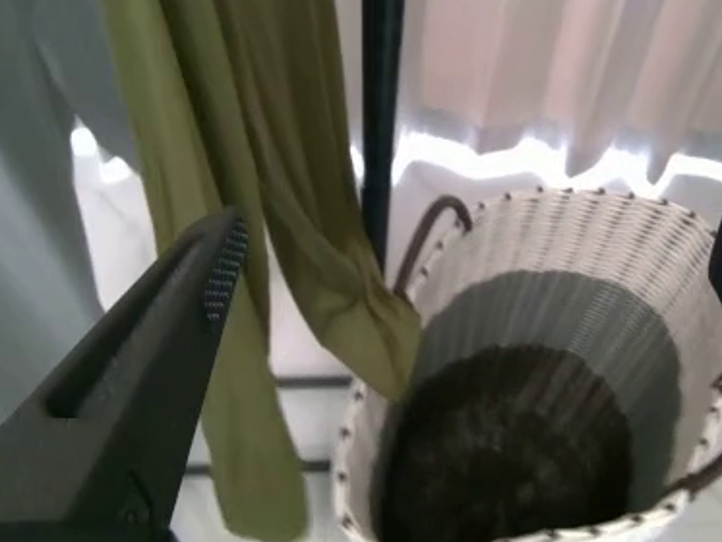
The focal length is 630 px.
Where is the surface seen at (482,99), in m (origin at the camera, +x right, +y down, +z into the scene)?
(0.271, -0.378, 1.350)

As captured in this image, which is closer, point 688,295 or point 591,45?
point 688,295

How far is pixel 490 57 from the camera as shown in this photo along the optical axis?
4.142 ft

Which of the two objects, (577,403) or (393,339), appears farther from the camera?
(577,403)

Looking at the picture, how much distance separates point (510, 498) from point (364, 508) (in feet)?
1.383

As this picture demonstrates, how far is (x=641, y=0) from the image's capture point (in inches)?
44.56

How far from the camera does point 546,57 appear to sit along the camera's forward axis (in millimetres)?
1257

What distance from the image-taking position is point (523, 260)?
2.540ft

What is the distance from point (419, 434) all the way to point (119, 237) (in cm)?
71.1

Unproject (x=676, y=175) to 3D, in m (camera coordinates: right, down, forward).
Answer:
(0.795, -0.240, 1.490)

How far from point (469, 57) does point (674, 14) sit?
1.355 feet

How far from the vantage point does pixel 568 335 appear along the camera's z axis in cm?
86.3

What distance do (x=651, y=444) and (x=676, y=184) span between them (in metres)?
0.910

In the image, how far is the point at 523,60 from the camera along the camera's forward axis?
1267 mm

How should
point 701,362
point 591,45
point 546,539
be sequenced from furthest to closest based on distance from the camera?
point 591,45, point 701,362, point 546,539

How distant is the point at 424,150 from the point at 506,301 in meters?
0.725

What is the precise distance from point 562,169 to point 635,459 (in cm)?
82.1

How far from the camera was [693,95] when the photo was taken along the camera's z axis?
4.274ft

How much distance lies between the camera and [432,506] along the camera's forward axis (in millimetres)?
922

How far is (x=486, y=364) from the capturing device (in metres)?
0.925

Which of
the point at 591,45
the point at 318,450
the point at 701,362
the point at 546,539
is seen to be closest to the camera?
the point at 546,539

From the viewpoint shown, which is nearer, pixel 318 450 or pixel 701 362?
pixel 701 362

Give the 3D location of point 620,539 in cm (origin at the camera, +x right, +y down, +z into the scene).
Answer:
(21.1, 21.8, 49.6)
